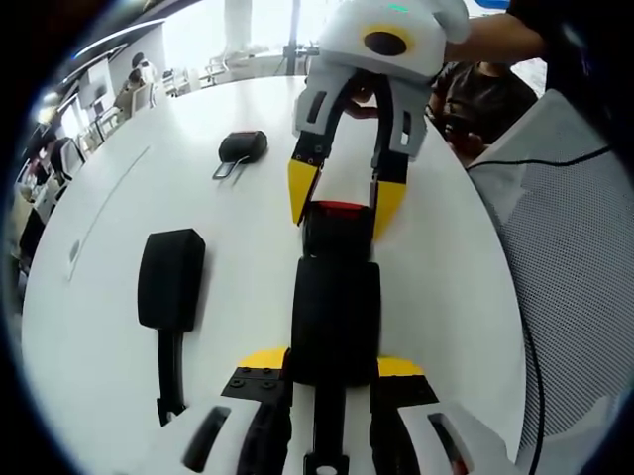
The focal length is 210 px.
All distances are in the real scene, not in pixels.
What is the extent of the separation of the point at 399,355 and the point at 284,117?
1.138ft

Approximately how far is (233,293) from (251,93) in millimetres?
481

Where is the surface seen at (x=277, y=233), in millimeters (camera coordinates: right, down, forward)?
(-39, -16, 164)

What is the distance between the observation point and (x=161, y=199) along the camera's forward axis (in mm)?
179

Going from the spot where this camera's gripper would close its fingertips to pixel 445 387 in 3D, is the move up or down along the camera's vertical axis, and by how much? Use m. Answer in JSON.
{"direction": "down", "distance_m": 0.036}

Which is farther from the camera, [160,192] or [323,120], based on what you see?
[160,192]

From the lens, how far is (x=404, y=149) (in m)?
0.13

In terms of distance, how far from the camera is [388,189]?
14.0 cm

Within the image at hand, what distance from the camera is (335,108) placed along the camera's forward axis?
12.1 cm

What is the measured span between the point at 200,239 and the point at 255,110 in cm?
29.8

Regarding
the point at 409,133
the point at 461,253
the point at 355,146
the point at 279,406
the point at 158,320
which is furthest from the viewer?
the point at 355,146

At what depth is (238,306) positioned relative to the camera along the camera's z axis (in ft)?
0.43

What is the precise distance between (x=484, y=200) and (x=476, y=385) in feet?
0.75

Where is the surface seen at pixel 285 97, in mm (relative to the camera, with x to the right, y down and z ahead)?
(-86, -324, 340)

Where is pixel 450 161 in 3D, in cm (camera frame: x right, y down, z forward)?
(18.4, -13.8, 25.2)

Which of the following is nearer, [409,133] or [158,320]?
[158,320]

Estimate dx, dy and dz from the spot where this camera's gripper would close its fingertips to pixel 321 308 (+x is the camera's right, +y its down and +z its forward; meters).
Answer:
(-0.006, -0.030, -0.008)

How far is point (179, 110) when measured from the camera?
0.35 metres

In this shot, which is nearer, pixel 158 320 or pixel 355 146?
pixel 158 320

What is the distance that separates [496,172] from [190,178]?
1.298 ft

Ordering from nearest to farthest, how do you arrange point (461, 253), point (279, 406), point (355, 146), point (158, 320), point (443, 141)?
point (279, 406) < point (158, 320) < point (461, 253) < point (355, 146) < point (443, 141)

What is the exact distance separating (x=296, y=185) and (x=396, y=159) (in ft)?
0.24

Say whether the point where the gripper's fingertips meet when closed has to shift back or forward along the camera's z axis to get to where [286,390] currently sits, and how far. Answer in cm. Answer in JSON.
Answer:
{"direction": "back", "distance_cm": 4.7}

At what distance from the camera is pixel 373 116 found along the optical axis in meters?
0.16

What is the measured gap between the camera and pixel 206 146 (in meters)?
0.23

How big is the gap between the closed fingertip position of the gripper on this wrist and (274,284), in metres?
0.06

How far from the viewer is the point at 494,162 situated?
20.0 centimetres
